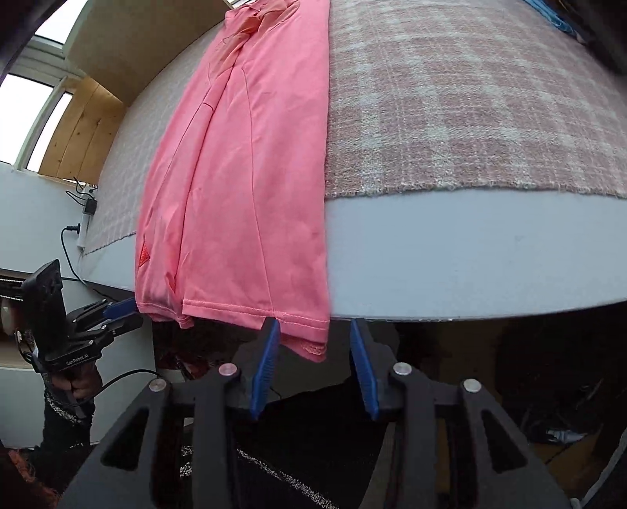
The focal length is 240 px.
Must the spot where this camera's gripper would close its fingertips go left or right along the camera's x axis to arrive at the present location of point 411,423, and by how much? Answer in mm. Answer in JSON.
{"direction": "right", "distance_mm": 25}

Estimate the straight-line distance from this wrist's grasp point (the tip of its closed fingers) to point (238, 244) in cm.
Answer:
6.5

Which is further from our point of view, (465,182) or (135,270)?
(135,270)

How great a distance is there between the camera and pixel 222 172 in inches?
5.90

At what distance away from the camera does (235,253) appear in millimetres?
137

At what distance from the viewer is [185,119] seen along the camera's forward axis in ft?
0.650

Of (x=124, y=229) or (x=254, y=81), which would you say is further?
(x=124, y=229)

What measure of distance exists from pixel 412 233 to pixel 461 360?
474mm

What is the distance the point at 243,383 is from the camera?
0.071 m

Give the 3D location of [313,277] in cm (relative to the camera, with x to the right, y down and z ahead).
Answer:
(0.0, 0.7, 11.4)

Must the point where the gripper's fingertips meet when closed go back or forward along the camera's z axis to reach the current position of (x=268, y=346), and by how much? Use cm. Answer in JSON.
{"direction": "back", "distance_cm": 3.8}

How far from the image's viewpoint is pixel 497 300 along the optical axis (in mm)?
79

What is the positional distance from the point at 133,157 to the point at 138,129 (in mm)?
82

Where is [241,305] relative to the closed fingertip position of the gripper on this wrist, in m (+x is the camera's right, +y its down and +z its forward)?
(-0.043, -0.012, 0.004)

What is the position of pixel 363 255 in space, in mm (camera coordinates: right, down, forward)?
(22, -3, 107)

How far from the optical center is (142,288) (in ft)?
0.625

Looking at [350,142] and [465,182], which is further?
[350,142]

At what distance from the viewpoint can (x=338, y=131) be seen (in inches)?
4.67

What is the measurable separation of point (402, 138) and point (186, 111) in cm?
23.5

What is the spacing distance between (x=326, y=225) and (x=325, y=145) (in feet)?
0.149

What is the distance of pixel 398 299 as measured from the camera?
0.325 feet

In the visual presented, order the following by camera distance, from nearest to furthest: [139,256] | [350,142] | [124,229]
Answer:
[350,142]
[139,256]
[124,229]

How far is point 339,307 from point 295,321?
0.023m

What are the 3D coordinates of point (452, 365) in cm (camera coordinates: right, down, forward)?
(29.8, 22.3, 42.4)

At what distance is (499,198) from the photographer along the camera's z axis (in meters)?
0.081

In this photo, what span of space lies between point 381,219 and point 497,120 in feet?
0.287

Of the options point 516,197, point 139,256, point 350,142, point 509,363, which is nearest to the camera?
point 516,197
